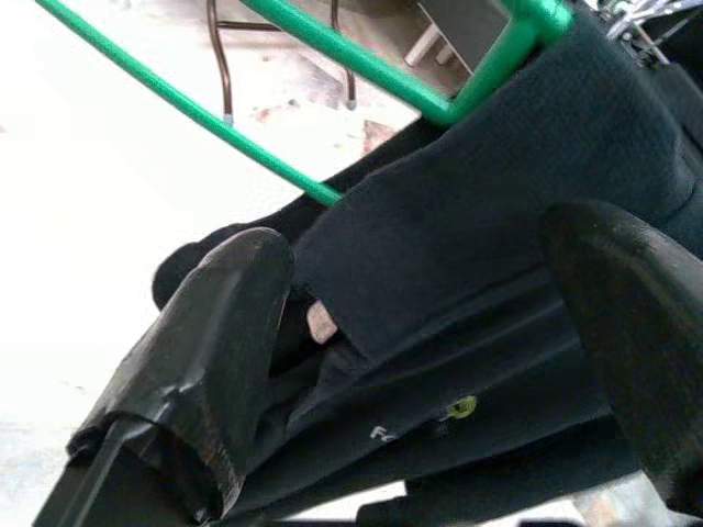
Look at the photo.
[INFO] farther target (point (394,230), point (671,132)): point (394,230)
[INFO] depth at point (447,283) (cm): 11.5
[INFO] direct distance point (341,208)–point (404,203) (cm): 1.6
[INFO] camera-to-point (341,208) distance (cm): 11.1
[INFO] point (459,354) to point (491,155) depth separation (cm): 2.1
